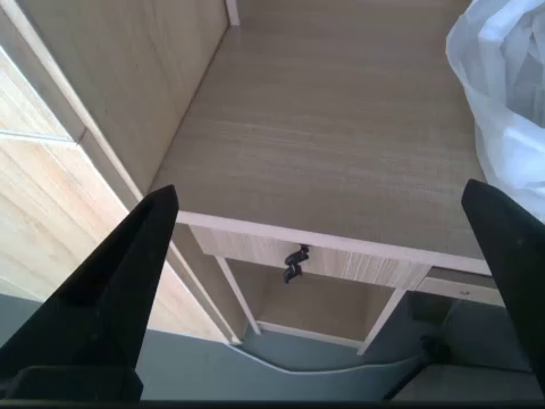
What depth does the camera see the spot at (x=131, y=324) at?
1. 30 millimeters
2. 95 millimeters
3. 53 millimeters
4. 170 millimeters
2.
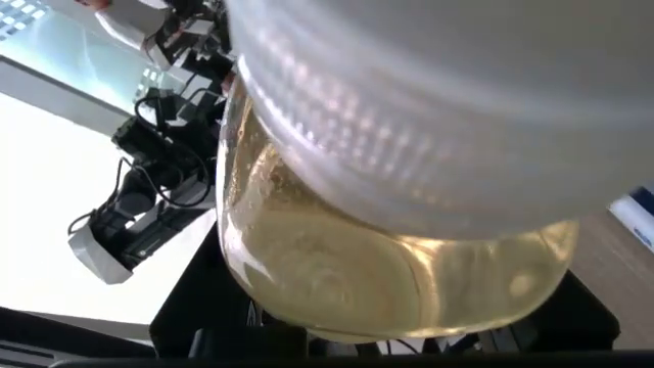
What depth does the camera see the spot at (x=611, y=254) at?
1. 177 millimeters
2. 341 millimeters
2.
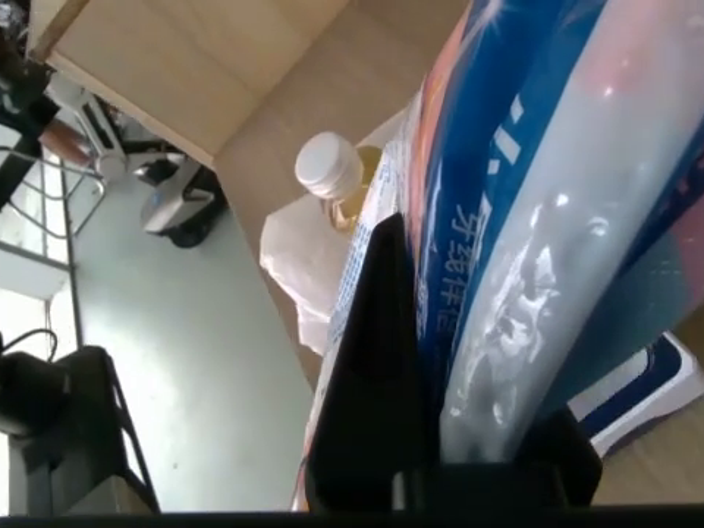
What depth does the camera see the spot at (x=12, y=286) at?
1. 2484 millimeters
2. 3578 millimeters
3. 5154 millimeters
1.
